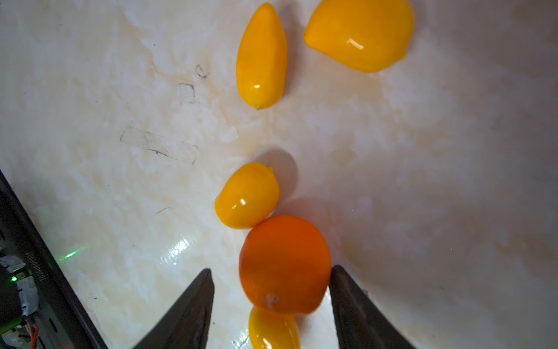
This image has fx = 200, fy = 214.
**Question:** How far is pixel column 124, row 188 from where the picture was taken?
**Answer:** The depth is 15.0 centimetres.

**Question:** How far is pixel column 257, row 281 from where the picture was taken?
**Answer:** The depth is 8.4 centimetres.

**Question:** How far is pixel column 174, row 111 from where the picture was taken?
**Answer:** The depth is 12.6 centimetres.

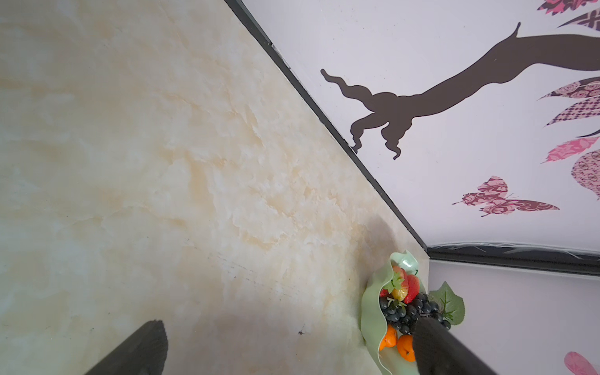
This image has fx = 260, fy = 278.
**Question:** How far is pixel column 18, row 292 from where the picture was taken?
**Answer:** The depth is 16.0 centimetres.

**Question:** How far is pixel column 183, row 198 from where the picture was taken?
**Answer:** The depth is 24.8 centimetres.

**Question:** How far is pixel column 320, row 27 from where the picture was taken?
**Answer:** The depth is 35.6 centimetres.

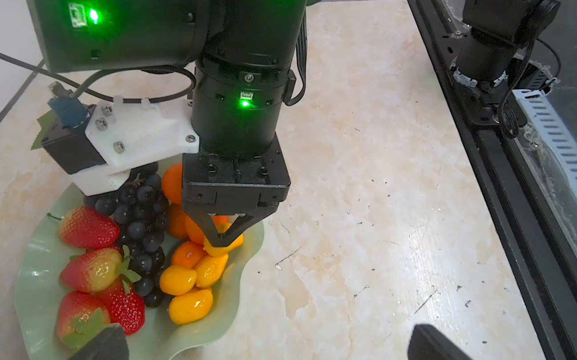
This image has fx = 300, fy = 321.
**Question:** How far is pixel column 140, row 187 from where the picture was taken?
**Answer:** The depth is 30.3 centimetres.

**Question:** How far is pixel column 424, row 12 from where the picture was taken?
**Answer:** The depth is 57.7 centimetres.

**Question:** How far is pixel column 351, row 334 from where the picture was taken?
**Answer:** The depth is 28.8 centimetres.

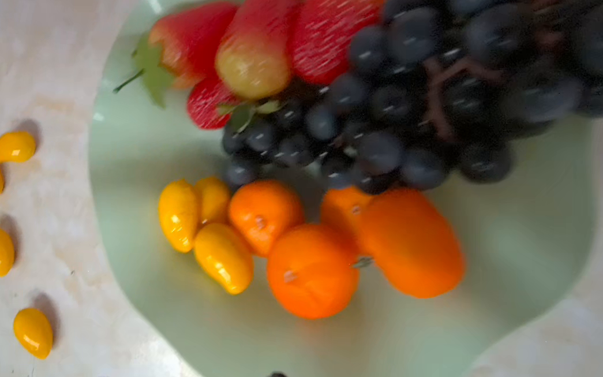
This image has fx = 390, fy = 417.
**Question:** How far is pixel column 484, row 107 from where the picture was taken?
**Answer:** The depth is 16.2 centimetres.

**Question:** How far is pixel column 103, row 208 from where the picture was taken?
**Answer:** The depth is 19.5 centimetres.

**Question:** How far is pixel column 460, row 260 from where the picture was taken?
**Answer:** The depth is 17.3 centimetres.

